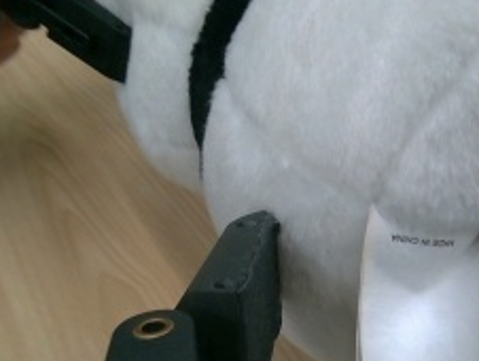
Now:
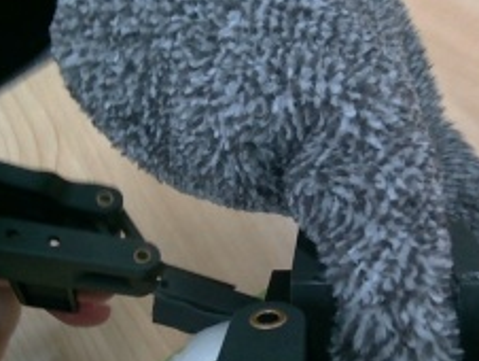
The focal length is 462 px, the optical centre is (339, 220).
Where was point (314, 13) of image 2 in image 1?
out of view
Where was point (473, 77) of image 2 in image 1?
out of view
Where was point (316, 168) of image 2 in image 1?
out of view
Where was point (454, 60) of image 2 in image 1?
out of view
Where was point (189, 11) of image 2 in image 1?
out of view
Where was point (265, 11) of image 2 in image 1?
out of view
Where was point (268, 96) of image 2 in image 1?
out of view
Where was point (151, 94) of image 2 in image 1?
out of view
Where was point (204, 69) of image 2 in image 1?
out of view
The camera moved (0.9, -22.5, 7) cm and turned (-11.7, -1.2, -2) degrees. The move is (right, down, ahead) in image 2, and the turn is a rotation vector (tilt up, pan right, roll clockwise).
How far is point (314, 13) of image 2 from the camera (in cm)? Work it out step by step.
Same point in image 1: out of view, so can't triangulate
Depth by eye ≈ 8.4 cm
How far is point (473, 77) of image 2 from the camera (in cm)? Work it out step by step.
Same point in image 1: out of view, so can't triangulate
Depth by eye ≈ 27.2 cm
